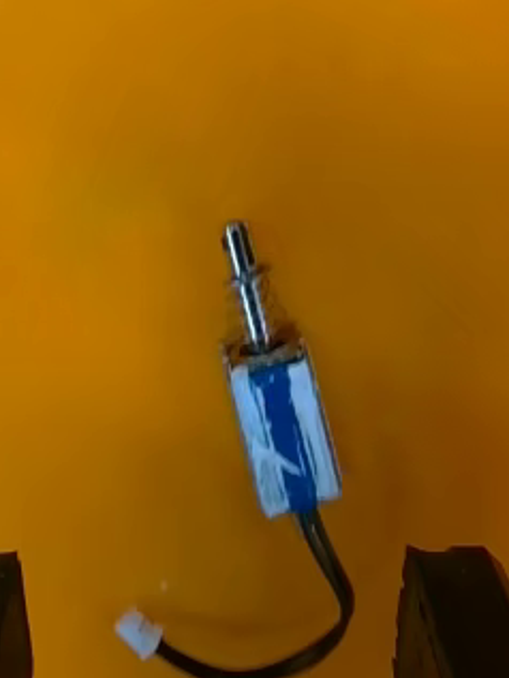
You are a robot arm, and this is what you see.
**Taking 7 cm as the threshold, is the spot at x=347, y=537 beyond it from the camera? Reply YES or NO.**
YES

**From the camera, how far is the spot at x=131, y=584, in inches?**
7.2 in from the camera.

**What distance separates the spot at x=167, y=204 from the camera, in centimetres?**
Maybe 15.2 cm.

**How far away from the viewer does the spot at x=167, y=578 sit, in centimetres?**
It's roughly 18.4 cm from the lens.

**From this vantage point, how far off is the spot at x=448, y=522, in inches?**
The camera is 7.4 in from the spot at x=448, y=522.

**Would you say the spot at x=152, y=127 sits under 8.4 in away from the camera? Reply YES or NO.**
YES

